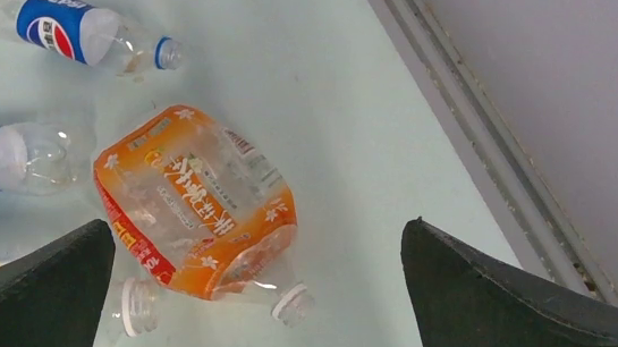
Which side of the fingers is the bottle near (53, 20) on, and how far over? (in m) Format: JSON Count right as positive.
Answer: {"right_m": -0.194}
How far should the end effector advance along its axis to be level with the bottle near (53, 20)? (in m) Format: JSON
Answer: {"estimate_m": 0.326}
